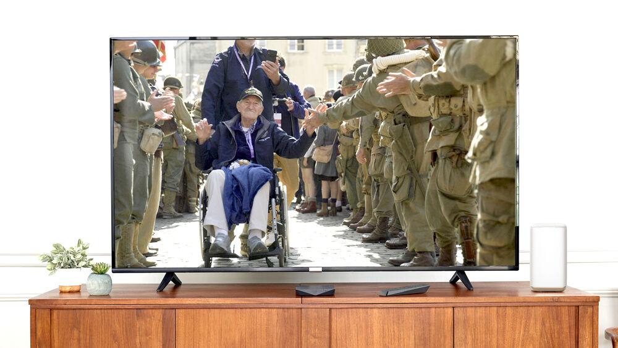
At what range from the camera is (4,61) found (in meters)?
3.74

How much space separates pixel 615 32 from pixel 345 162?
181 cm

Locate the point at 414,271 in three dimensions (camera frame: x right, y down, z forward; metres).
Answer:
(0.59, 0.55, 3.66)

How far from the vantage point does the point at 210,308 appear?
10.3 ft

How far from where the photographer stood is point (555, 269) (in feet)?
10.6

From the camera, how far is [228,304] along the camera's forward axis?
3.14 metres

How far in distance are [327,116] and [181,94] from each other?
2.47 feet

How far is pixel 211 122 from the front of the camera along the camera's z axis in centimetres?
336

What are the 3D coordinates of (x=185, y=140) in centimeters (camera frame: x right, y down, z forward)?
(-63, -17, 334)

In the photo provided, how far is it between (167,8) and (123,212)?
1193mm

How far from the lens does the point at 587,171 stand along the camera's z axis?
12.4ft

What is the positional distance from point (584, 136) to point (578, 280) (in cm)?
84

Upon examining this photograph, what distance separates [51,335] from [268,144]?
55.7 inches

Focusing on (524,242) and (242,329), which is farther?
(524,242)

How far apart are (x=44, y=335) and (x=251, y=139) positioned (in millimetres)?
1392

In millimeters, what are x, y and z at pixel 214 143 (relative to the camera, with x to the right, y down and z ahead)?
(-488, -156, 3359)

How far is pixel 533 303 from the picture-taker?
316 cm

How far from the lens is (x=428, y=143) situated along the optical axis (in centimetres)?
331

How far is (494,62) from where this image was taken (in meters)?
3.31
